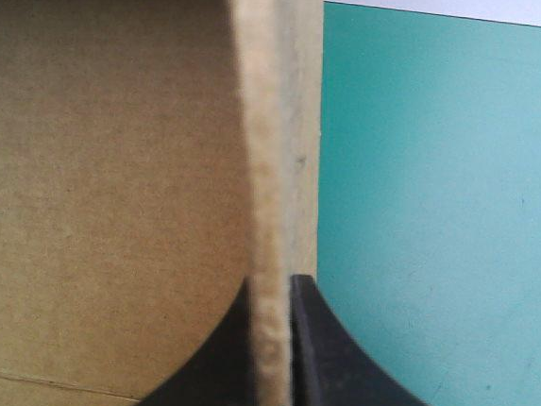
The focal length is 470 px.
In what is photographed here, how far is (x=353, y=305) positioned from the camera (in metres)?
0.45

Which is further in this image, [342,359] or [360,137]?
[360,137]

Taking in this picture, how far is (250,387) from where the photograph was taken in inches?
2.84

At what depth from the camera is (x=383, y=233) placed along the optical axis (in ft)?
1.54

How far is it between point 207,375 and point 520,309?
402 millimetres

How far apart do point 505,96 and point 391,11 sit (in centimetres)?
18.9

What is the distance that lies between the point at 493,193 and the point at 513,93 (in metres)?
0.12

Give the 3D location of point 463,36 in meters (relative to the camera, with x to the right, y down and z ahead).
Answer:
(0.224, -0.194, 0.538)

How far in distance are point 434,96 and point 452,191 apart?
0.12 meters

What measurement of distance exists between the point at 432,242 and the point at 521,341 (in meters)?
0.11

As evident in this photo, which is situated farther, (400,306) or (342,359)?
(400,306)

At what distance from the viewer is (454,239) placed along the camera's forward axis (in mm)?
444

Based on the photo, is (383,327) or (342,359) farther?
(383,327)

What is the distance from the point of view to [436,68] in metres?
0.53

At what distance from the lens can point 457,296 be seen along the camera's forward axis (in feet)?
1.39

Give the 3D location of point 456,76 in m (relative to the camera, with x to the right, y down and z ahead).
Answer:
(0.208, -0.141, 0.518)

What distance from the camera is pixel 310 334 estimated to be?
9.0cm

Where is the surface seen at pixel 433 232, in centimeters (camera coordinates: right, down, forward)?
(15.8, 2.9, 45.3)

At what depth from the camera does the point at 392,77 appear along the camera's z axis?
21.40 inches

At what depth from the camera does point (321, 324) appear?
0.306 ft

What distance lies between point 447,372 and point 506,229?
0.14 metres
